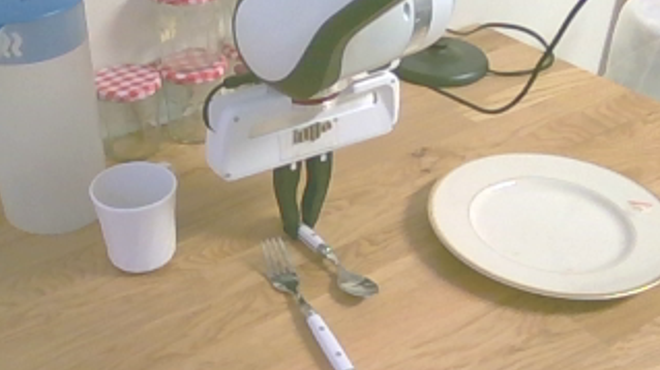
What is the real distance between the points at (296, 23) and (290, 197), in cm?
28.1
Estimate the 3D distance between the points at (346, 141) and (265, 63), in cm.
23.5
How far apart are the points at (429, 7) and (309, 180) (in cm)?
25.5
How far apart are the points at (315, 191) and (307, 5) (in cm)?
30.3
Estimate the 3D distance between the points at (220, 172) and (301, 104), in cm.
9.6
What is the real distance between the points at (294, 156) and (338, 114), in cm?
5.7
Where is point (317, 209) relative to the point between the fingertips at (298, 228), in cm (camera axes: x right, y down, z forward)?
1.8, -1.9, -1.7
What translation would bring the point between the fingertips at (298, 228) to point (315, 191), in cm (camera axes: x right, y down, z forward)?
1.5, -3.7, -3.2
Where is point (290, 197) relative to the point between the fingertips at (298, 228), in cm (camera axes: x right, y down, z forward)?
-1.0, -3.0, -4.5
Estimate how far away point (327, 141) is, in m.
0.777
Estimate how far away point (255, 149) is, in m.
0.739
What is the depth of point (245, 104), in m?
0.709
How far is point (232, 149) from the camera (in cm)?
72.6
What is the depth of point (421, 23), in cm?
60.1
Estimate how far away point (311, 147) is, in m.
0.771
